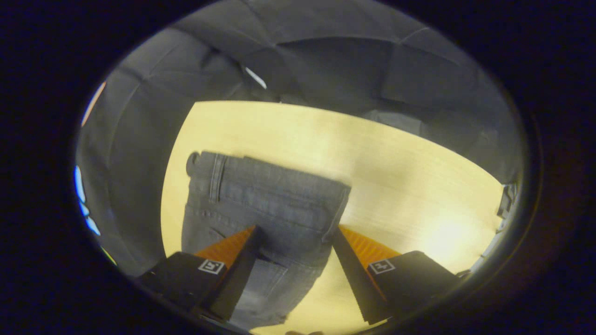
The Euclidean distance from the dark grey jeans near (260, 205) to point (392, 244) measures fifteen centimetres.
As far as I can tell, the dark grey jeans near (260, 205) are fourteen centimetres from the camera.
From where the picture was taken, point (203, 162) is about fifteen centimetres away.
Going straight from point (354, 276) to point (203, 162) covers twenty centimetres.
The distance between the lens and point (278, 230) is fourteen centimetres.
